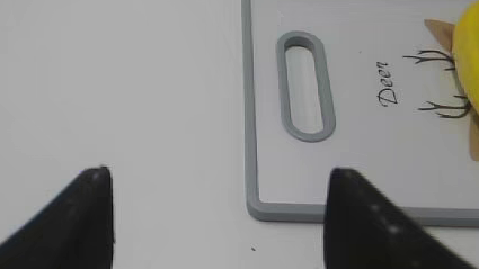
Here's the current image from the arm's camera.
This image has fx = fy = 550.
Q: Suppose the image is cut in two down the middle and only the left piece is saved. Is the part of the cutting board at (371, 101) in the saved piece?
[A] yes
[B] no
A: B
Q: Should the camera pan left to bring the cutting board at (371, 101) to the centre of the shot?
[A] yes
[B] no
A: B
